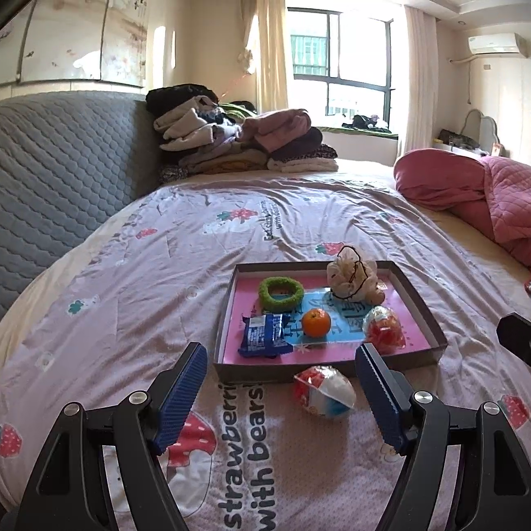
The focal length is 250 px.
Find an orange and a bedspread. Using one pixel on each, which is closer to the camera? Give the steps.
Orange: pixel (315, 321), depth ≈ 32.6 cm
Bedspread: pixel (250, 461), depth ≈ 20.0 cm
Comparison: 20.0 < 32.6
Closer to the camera: bedspread
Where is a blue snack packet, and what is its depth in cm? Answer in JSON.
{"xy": [263, 338], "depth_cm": 30.8}
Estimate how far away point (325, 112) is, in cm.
287.8
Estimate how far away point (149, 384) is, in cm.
26.7
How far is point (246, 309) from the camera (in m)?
0.395
